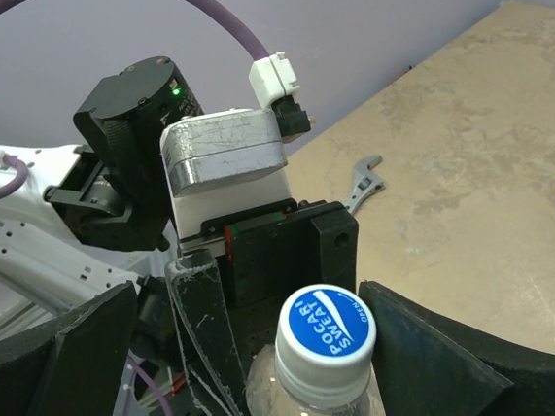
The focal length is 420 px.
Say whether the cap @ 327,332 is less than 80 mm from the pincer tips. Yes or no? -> Yes.
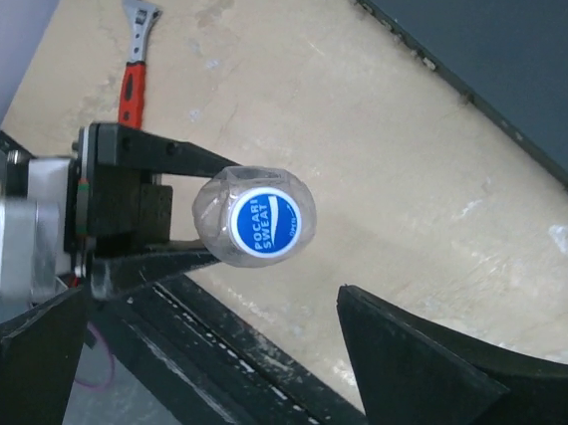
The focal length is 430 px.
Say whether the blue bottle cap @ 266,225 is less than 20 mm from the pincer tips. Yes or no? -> No.
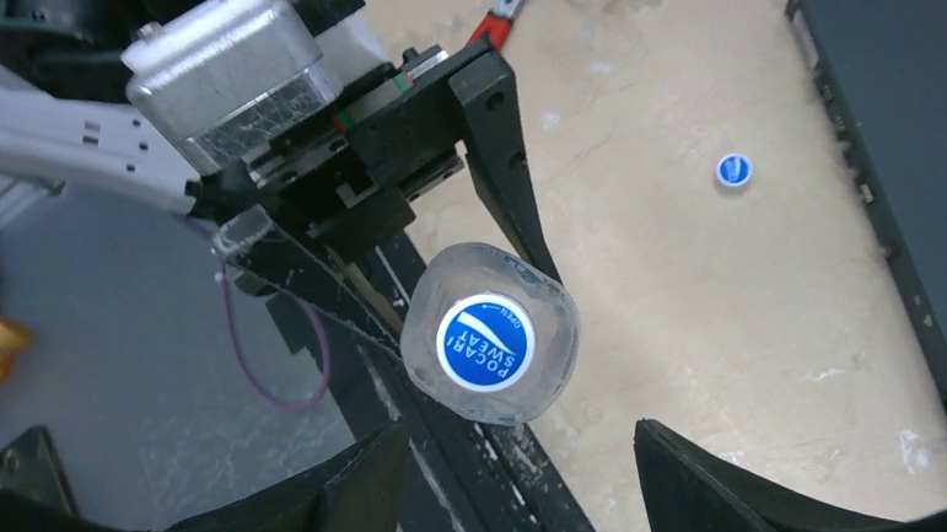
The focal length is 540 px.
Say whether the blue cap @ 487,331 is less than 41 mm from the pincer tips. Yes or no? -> Yes.
